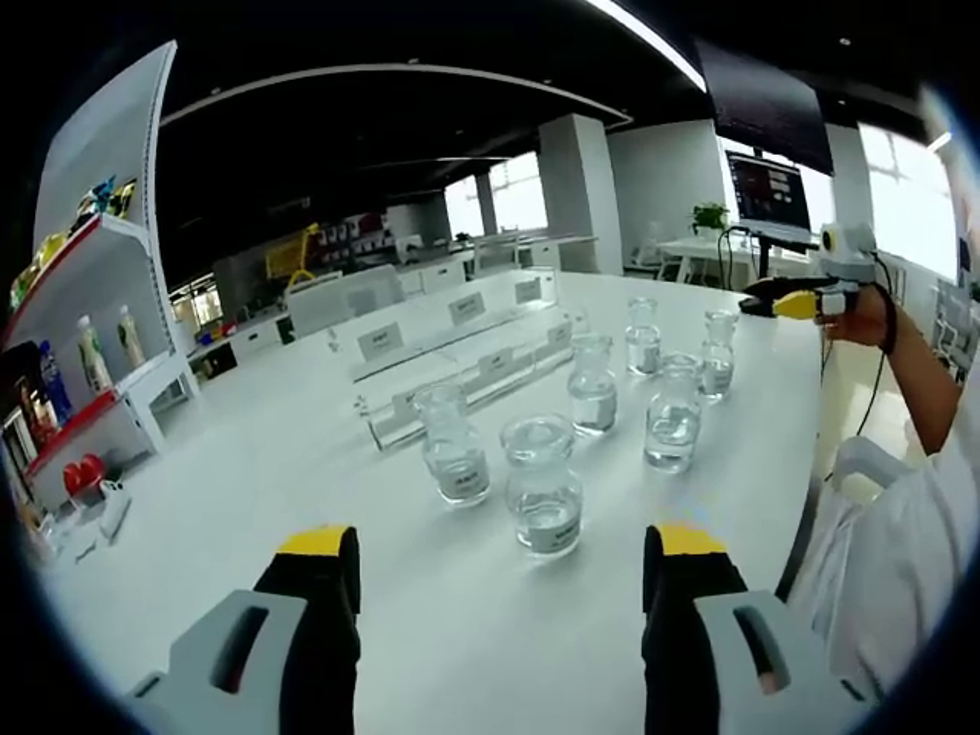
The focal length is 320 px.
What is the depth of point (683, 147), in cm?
321.9
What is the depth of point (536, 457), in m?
0.151
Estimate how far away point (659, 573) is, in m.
0.068
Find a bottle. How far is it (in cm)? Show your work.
Location: (542, 493)
Opposite edges: (506, 491), (579, 481)
Apparent span = √((579 - 506)² + (491 - 481)²) = 74 px
True span ≈ 4.2 cm
Depth = focal length · true span / apparent span = 320 · 4.2 / 74 = 18.2 cm
